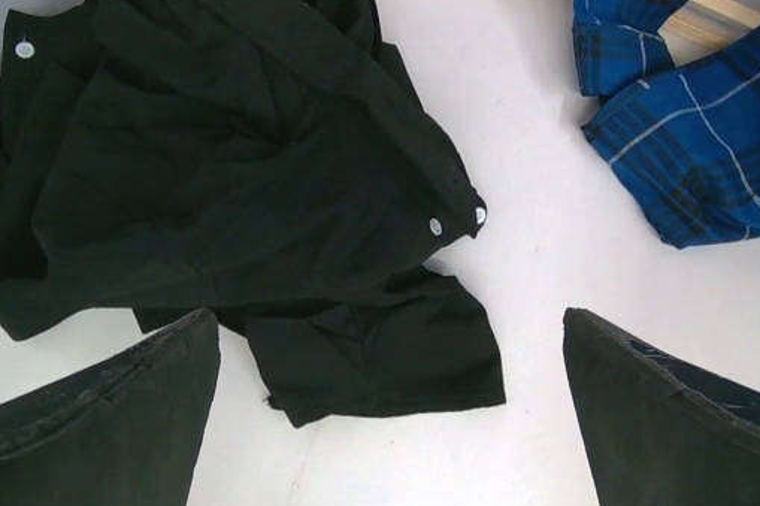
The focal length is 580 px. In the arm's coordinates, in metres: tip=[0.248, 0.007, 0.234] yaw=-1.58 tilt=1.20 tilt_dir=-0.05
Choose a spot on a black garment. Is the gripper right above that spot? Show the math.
Black garment: pixel (212, 139)
Spot straight below the gripper: (358, 394)
Error right in the picture ≈ -0.087 m
Error up in the picture ≈ 0.138 m
Picture right, in the arm's axes = (cos(yaw), sin(yaw)) = (cos(-1.58), sin(-1.58)) = (-0.009, -1.000)
Picture up, in the arm's axes = (-sin(yaw), cos(yaw)) = (1.000, -0.009)
Move = error right × picture right + error up × picture up = -0.087 × (-0.009, -1.000) + 0.138 × (1.000, -0.009) = (0.139, 0.086) m
Target = tip + move = (0.248, 0.007) + (0.139, 0.086) = (0.387, 0.093) m
Length of the move = √(0.139² + 0.086²) = 0.163 m
Lined up (within 0.02 m)? 0.163 ≥ 0.02, so no
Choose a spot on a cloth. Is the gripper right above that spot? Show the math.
Cloth: pixel (744, 144)
Spot straight below the gripper: (358, 394)
Error right in the picture ≈ 0.262 m
Error up in the picture ≈ 0.166 m
Picture right, in the arm's axes = (cos(yaw), sin(yaw)) = (cos(-1.58), sin(-1.58)) = (-0.009, -1.000)
Picture up, in the arm's axes = (-sin(yaw), cos(yaw)) = (1.000, -0.009)
Move = error right × picture right + error up × picture up = 0.262 × (-0.009, -1.000) + 0.166 × (1.000, -0.009) = (0.164, -0.263) m
Target = tip + move = (0.248, 0.007) + (0.164, -0.263) = (0.412, -0.256) m
Length of the move = √(0.164² + (-0.263)²) = 0.310 m
Lined up (within 0.02 m)? 0.310 ≥ 0.02, so no
